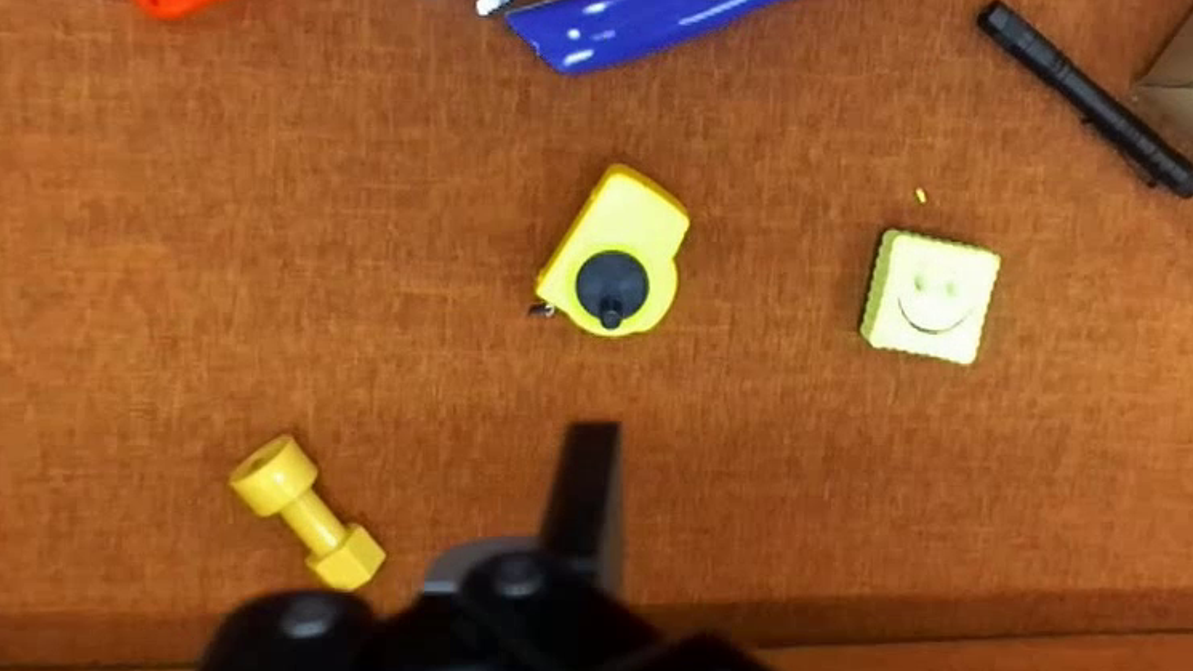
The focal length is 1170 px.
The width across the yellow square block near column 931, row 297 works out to 0.054 meters.
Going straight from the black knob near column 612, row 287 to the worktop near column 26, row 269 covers 0.228 meters.
